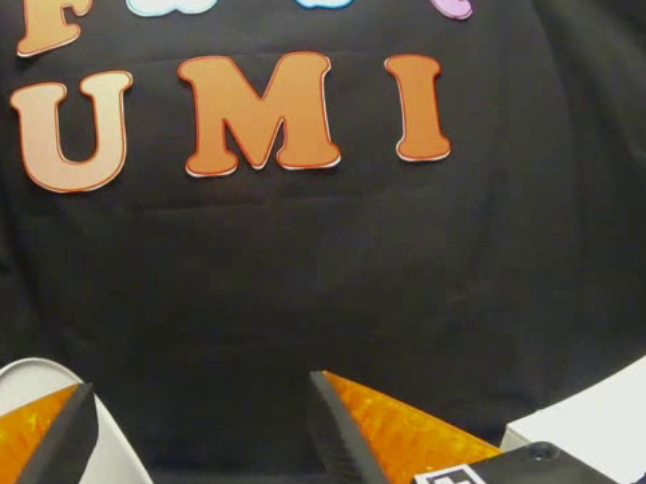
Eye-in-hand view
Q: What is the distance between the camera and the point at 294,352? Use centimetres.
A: 112.1 centimetres
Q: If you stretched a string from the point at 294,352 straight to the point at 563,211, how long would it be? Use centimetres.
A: 93.7 centimetres
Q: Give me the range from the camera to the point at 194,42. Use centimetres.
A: 93.8 centimetres
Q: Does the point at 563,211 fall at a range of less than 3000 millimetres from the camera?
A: Yes
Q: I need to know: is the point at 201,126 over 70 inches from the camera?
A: No
